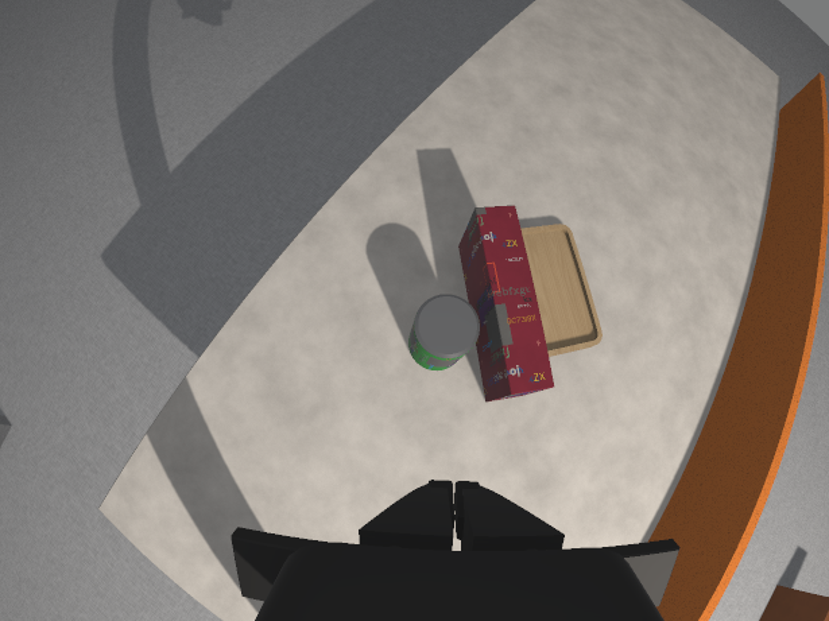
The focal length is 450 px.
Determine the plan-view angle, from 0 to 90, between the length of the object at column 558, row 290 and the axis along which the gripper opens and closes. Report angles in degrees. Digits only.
75
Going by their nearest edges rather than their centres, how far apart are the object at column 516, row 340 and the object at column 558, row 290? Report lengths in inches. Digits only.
0.7
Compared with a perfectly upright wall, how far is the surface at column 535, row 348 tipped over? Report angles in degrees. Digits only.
90
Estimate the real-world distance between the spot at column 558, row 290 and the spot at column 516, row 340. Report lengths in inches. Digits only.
7.2
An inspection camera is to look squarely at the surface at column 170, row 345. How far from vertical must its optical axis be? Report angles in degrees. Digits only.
0
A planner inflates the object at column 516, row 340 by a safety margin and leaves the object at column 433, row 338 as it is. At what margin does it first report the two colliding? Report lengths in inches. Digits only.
0.7
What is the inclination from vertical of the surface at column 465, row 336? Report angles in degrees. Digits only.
89
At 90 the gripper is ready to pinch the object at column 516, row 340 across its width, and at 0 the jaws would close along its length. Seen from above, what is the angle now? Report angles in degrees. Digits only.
78
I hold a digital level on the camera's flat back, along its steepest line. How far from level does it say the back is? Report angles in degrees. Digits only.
16
